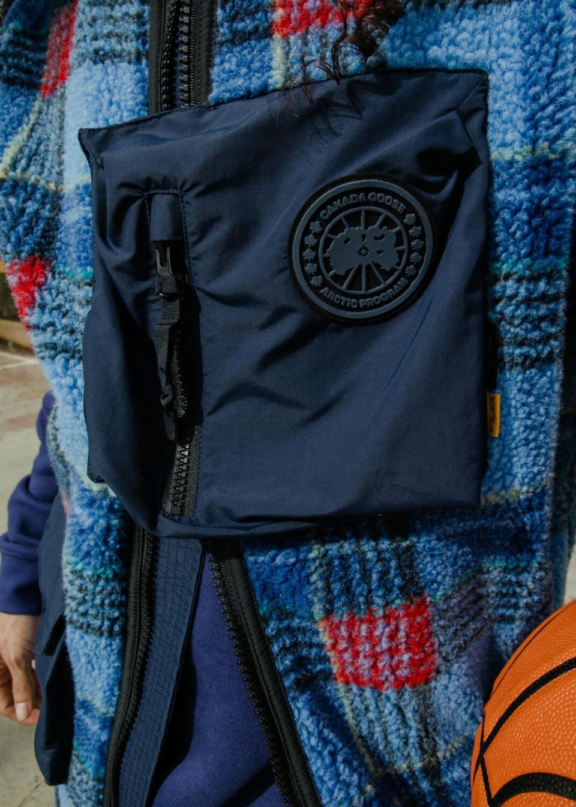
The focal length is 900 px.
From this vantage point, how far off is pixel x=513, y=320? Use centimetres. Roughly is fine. Roughly 42 centimetres.
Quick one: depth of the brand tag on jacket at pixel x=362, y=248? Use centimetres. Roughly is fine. Roughly 40 centimetres.
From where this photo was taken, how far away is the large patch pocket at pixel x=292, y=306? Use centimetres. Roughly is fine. Roughly 40 centimetres.
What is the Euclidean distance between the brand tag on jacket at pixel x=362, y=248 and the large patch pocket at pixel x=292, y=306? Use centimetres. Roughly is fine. Roughly 4 centimetres.
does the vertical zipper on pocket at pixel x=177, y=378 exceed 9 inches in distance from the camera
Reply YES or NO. YES.
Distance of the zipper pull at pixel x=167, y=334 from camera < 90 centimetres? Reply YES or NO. YES.
